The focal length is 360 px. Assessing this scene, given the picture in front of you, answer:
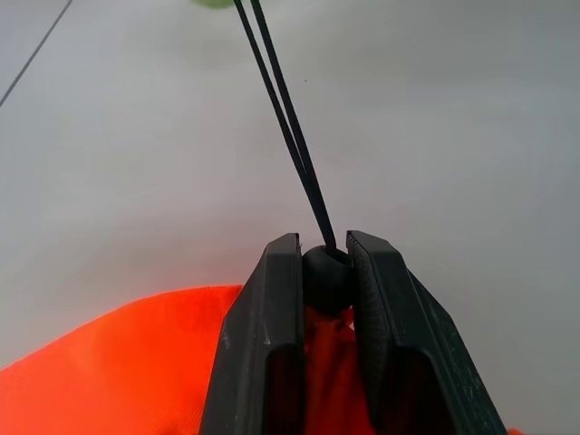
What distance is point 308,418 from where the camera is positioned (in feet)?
0.226

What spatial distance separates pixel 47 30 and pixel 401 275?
0.282 m

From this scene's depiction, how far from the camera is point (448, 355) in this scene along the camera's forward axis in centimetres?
6.1

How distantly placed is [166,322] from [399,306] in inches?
2.77

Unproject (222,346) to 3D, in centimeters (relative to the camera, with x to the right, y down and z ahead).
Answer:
(-1.2, 2.3, 6.5)

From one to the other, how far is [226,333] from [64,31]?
0.258m

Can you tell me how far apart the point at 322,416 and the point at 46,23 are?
0.297m

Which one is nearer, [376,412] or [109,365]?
[376,412]

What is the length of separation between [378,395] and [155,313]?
0.230 feet

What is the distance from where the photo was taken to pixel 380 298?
67 mm

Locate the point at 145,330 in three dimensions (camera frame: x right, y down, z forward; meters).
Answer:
(-0.042, 0.033, 0.104)

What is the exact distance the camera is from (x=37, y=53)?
224mm

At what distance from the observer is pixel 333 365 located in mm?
78

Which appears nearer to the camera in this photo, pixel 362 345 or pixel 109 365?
pixel 362 345

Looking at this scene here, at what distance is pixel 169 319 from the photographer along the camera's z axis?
0.345 feet

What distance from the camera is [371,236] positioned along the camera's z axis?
3.69 inches

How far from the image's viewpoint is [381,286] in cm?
6.9

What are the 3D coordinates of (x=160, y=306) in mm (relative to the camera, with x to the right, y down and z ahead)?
(-39, 27, 108)

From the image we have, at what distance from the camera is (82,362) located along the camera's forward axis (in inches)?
4.05
